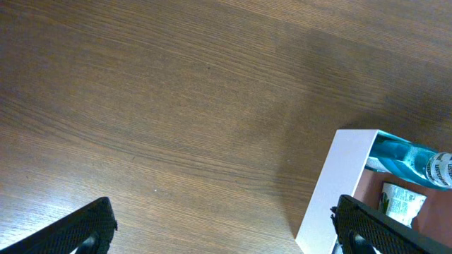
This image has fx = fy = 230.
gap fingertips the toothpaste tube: 36 cm
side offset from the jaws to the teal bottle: 18 cm to the right
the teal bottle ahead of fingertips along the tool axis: 13 cm
